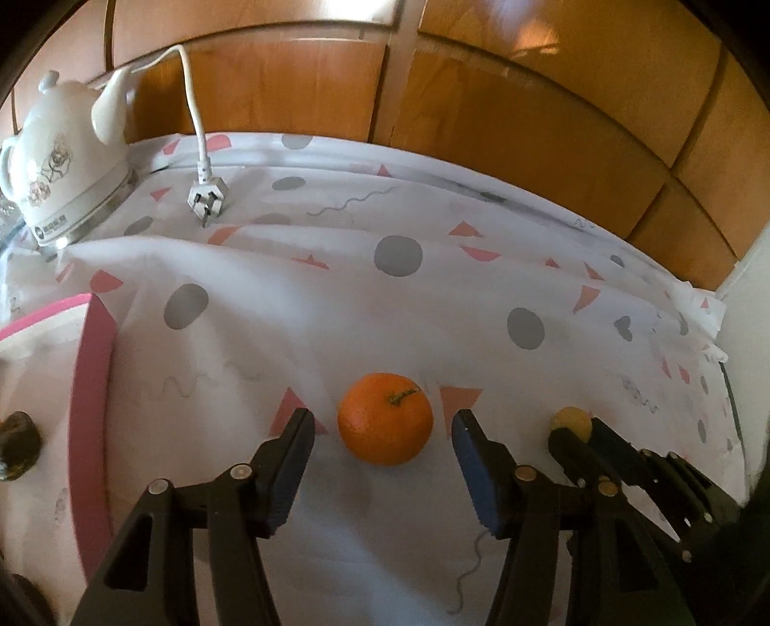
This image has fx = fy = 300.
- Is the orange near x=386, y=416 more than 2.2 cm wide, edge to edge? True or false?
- true
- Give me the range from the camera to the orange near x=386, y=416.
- I'd say 4.1 in.
